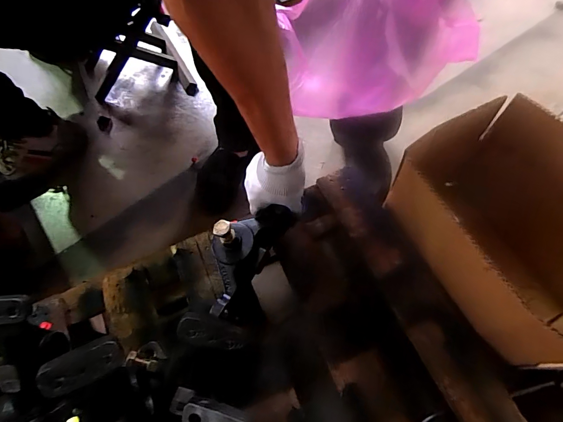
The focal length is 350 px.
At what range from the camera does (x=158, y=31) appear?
1013mm

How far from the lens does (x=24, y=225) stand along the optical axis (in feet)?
2.477

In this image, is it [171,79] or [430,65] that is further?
[171,79]

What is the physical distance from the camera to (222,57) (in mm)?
335

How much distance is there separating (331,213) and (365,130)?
0.812 ft

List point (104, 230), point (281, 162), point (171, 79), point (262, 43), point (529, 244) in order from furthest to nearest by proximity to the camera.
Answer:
point (171, 79)
point (104, 230)
point (529, 244)
point (281, 162)
point (262, 43)

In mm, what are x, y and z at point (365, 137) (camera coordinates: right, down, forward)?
(180, -161, 773)

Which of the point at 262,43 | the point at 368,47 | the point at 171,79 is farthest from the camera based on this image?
the point at 171,79

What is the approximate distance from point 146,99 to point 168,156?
0.214 m

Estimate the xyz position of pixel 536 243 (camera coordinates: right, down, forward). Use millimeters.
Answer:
(457, 58, 658)

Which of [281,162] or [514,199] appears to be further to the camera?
[514,199]

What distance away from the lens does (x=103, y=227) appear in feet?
2.522

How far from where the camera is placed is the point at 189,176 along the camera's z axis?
81.0 cm

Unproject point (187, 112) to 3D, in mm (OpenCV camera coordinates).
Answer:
(-249, -260, 902)

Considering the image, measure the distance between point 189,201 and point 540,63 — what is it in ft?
3.262

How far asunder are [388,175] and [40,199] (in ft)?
2.658

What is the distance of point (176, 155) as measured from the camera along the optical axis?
851 millimetres

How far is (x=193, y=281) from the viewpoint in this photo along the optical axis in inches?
23.39

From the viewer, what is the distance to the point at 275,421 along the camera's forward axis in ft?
1.626

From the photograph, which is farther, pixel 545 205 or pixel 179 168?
pixel 179 168

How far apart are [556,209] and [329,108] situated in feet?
1.367

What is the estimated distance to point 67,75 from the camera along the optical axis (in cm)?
98.2

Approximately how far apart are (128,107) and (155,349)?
67.4cm
